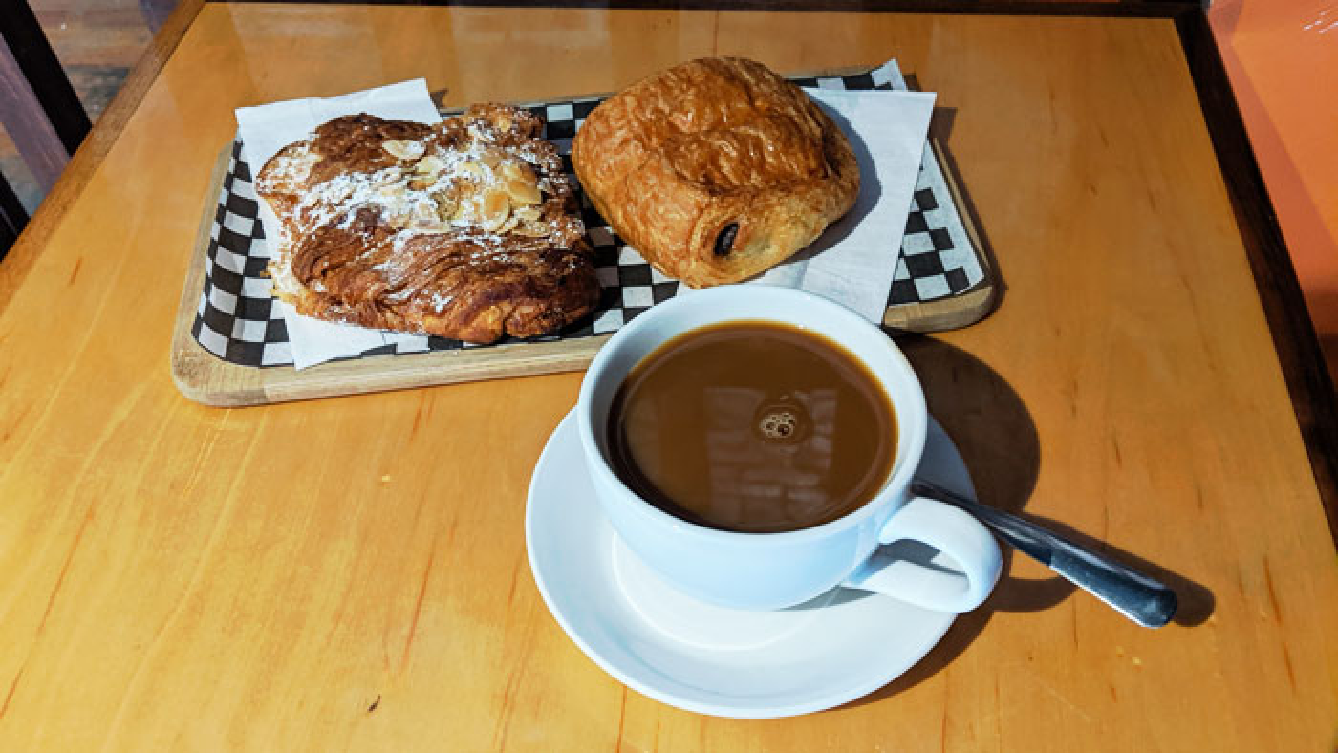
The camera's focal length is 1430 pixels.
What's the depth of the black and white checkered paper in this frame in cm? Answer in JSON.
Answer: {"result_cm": 62.8}
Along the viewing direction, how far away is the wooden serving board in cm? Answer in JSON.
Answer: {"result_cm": 57.5}
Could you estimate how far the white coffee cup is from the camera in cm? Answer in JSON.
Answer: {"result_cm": 42.6}
